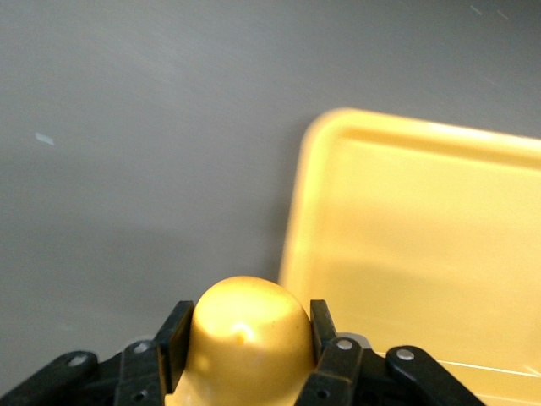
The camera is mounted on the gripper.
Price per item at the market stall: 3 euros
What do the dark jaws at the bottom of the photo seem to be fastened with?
Metal screws or bolts
Not the pixel distance, the real one: how far is the spot at x=248, y=326 from the tray at x=423, y=228?
24.1 cm
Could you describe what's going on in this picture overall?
A black two-fingered gripper reaches in from the bottom edge, with a smooth, rounded object between its fingers. To the right is a shallow container with rounded corners, and everything sits against a plain grey surface with a few pale marks.
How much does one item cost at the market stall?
One item costs 3 euros.
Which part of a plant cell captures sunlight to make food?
The chloroplast
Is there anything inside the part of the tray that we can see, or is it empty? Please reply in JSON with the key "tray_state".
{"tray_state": "empty"}
From the viewpoint of this shot, is the spot at x=248, y=326 under 25 cm away?
yes
